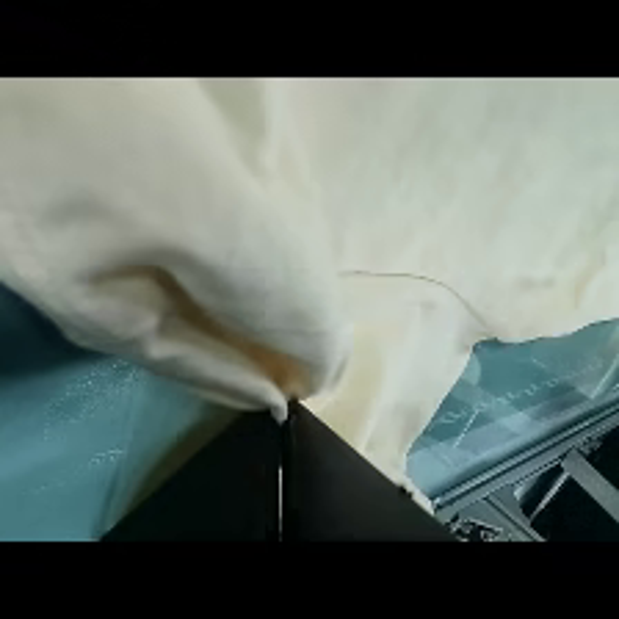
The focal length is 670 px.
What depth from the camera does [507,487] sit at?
0.45 m

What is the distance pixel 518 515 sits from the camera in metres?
0.44

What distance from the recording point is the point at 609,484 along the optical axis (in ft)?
1.78

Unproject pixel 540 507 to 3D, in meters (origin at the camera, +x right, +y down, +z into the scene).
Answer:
(0.219, 0.163, 0.577)

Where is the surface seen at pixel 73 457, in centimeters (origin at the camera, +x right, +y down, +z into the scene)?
(-5.0, 3.2, 15.3)

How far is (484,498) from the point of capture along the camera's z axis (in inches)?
16.91

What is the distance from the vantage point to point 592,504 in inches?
21.59

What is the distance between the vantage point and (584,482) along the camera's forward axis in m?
0.55

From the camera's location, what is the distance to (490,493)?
0.43 meters

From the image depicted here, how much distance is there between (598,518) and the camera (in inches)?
21.51

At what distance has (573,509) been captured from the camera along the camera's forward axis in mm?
568
